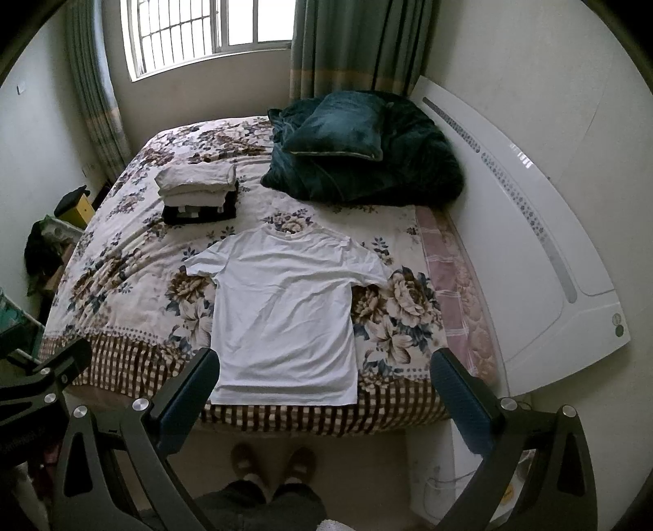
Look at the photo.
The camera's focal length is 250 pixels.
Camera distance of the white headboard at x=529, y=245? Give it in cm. Looking through the camera, the white headboard at x=529, y=245 is about 62.2 cm away.
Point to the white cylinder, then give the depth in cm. I can't spot any white cylinder.
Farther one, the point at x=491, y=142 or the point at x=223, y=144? Out of the point at x=491, y=142 and the point at x=223, y=144, the one further from the camera is the point at x=223, y=144.
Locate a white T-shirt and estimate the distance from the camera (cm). x=285, y=311, 75.3 cm
